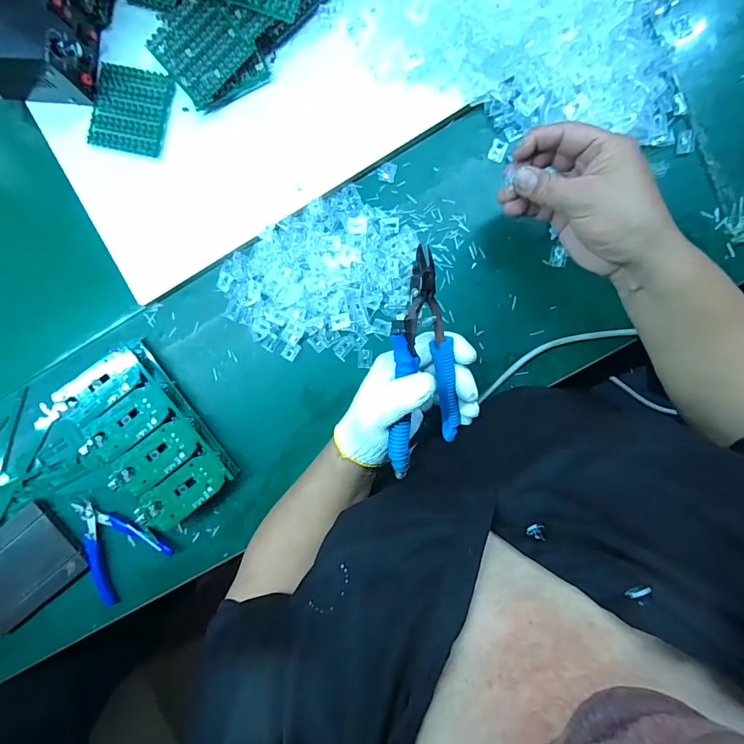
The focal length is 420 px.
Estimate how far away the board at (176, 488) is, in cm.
44.5
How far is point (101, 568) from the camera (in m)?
0.452
